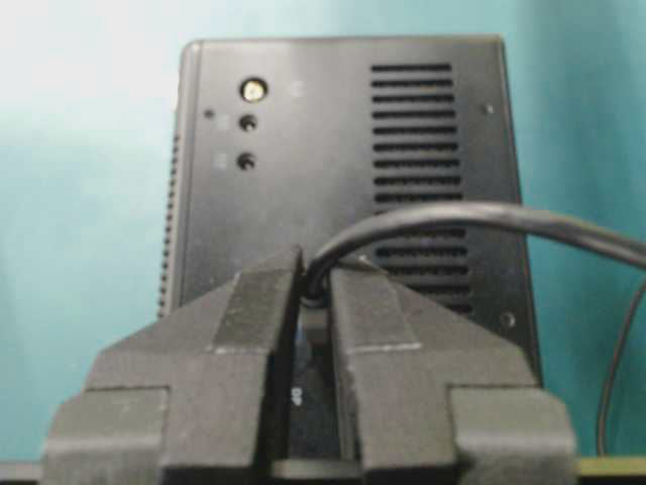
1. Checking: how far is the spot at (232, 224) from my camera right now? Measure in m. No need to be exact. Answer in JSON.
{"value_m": 0.21}
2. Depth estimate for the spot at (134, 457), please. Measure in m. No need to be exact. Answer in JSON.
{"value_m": 0.07}
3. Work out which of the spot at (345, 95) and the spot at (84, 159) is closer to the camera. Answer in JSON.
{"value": "spot at (345, 95)"}
